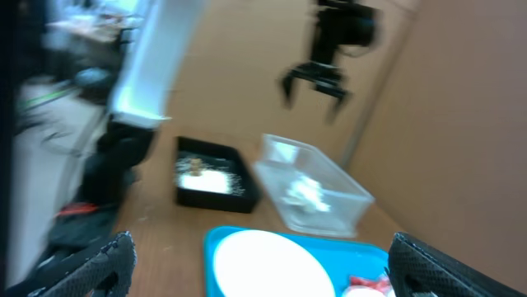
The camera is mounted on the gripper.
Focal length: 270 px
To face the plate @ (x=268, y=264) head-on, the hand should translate 0.01 meters to the right and 0.29 meters down.
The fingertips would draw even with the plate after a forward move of 0.25 meters.
